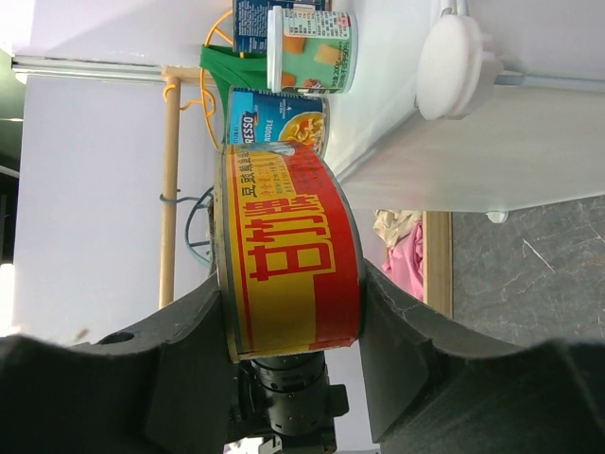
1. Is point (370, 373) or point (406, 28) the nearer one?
point (370, 373)
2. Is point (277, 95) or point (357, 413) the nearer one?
point (277, 95)
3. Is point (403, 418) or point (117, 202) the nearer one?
point (403, 418)
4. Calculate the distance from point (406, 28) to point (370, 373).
approximately 15.9 cm
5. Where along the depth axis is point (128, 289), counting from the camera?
approximately 85.5 cm
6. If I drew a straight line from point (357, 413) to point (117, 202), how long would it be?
approximately 77.2 cm
